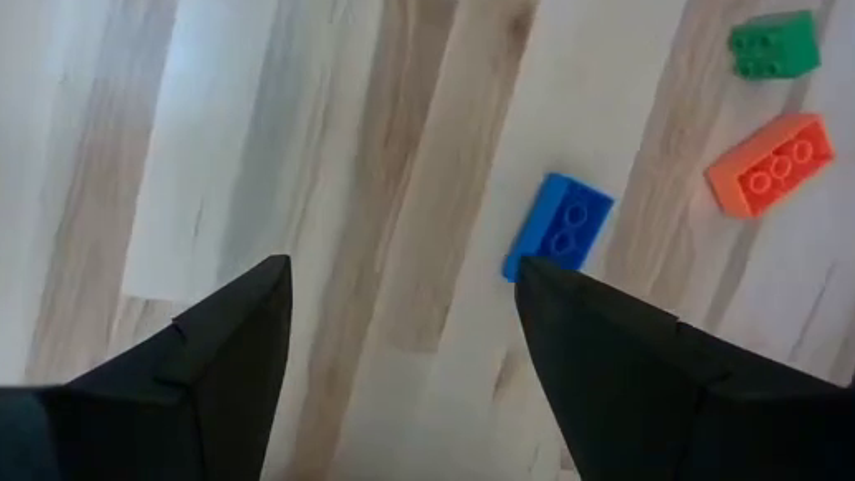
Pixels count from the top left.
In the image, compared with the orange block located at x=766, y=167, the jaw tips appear lower.
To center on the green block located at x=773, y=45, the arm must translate right.
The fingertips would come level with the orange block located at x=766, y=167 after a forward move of 194 millimetres.
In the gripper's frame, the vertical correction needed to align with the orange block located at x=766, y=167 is 37 millimetres down.
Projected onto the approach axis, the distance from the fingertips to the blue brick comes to 165 millimetres.
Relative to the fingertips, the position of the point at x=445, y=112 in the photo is higher.
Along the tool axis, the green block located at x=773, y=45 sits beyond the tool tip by 196 millimetres.
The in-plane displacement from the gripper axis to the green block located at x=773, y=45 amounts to 213 millimetres right and 31 millimetres up.
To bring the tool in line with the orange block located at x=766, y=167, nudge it right.
